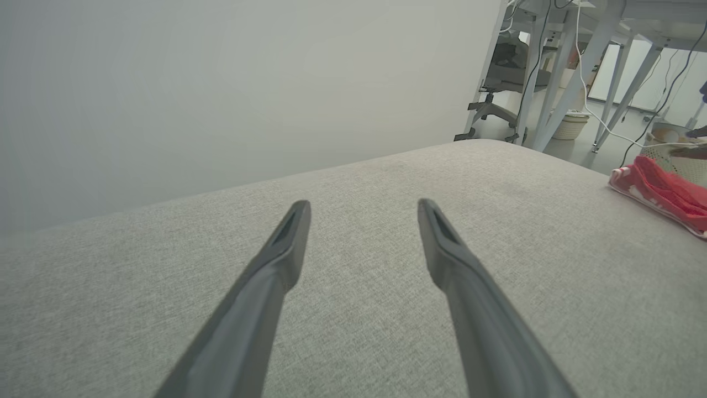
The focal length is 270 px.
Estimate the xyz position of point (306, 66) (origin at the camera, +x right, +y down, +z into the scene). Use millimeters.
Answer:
(-73, -199, 434)

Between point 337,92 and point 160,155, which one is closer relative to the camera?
point 160,155

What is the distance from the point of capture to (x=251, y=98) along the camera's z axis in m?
0.406

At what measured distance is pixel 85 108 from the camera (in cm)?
30.4

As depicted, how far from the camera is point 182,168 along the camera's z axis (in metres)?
0.399

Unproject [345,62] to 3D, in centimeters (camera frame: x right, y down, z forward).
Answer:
(-1.2, -22.4, 47.3)

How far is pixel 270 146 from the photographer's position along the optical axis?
1.512 ft

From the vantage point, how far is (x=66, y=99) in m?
0.290

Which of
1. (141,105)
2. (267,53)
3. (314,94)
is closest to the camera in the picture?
(141,105)

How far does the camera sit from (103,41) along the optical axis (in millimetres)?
287

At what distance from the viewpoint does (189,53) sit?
0.339 metres

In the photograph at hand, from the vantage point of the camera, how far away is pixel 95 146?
0.325m

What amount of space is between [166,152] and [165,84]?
93 mm

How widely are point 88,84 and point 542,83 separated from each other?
1.623 m

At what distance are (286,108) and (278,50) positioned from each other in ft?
0.288

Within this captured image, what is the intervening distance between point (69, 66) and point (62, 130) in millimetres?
74

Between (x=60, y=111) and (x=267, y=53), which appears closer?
(x=60, y=111)

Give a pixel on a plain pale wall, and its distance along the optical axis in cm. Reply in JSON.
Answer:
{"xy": [221, 83], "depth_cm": 37.5}
